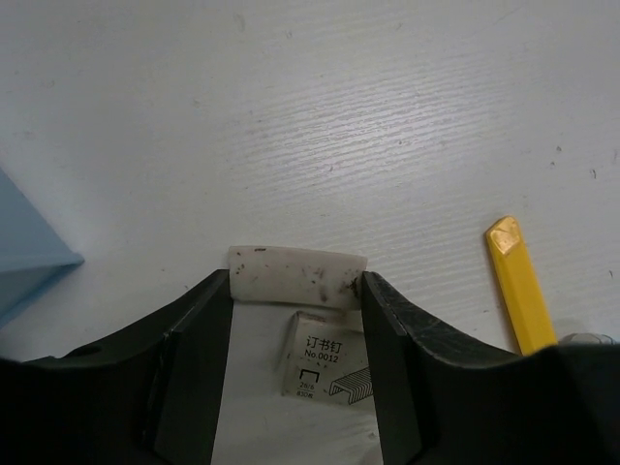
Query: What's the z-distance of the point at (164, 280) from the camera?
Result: 15.0 cm
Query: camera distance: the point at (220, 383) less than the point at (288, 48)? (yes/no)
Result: Yes
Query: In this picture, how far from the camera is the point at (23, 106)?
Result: 14.7 cm
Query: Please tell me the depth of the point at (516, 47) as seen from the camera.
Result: 15.8 cm
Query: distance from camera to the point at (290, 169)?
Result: 15.3 cm
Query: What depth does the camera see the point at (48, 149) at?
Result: 14.8 cm
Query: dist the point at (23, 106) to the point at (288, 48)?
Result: 10.7 cm
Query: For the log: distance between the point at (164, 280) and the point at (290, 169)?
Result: 6.7 cm
